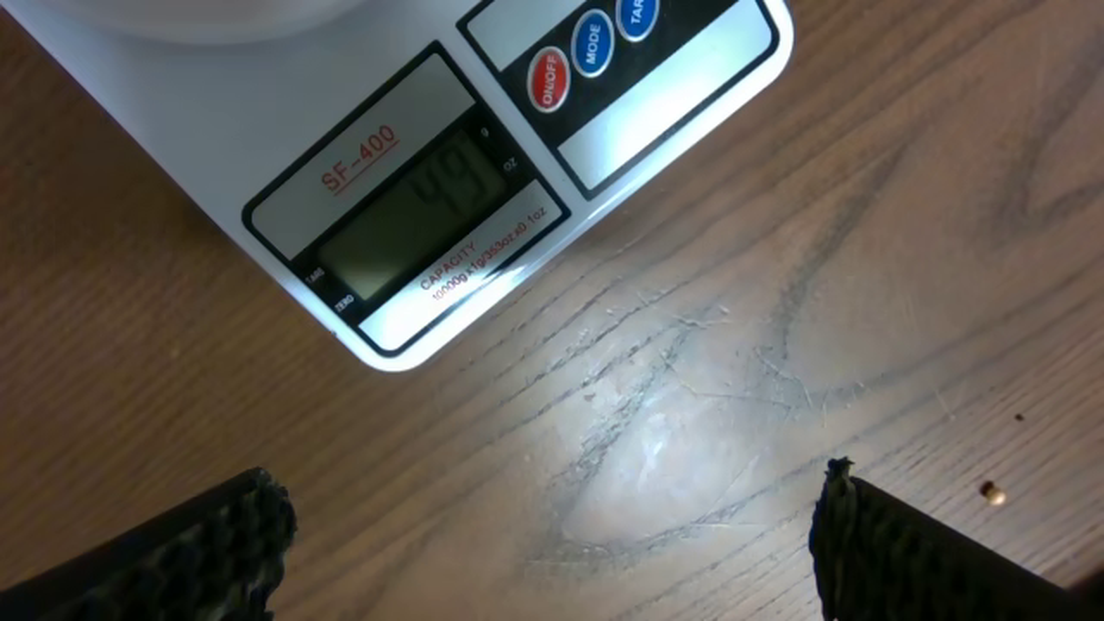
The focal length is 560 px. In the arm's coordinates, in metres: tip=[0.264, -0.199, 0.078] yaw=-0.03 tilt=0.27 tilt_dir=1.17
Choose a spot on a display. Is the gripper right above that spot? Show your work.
Display: at (442, 197)
Spot straight below the gripper: (526, 358)
Error right in the picture ≈ -0.024 m
Error up in the picture ≈ 0.051 m
Picture right, in the arm's axes = (cos(yaw), sin(yaw)) = (cos(-0.03), sin(-0.03)) = (1.000, -0.030)
Picture up, in the arm's axes = (-sin(yaw), cos(yaw)) = (0.030, 1.000)
Move = error right × picture right + error up × picture up = -0.024 × (1.000, -0.030) + 0.051 × (0.030, 1.000) = (-0.022, 0.052) m
Goal = tip + move = (0.264, -0.199) + (-0.022, 0.052) = (0.242, -0.147) m
Distance to move = √((-0.022)² + 0.052²) = 0.056 m
Lined up (within 0.02 m)? 0.056 ≥ 0.02, so no
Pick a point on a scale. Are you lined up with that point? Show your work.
Scale: at (401, 145)
Spot straight below the gripper: (526, 358)
Error right in the picture ≈ -0.033 m
Error up in the picture ≈ 0.064 m
Picture right, in the arm's axes = (cos(yaw), sin(yaw)) = (cos(-0.03), sin(-0.03)) = (1.000, -0.030)
Picture up, in the arm's axes = (-sin(yaw), cos(yaw)) = (0.030, 1.000)
Move = error right × picture right + error up × picture up = -0.033 × (1.000, -0.030) + 0.064 × (0.030, 1.000) = (-0.031, 0.065) m
Goal = tip + move = (0.264, -0.199) + (-0.031, 0.065) = (0.233, -0.134) m
Distance to move = √((-0.031)² + 0.065²) = 0.072 m
Lined up (within 0.02 m)? 0.072 ≥ 0.02, so no
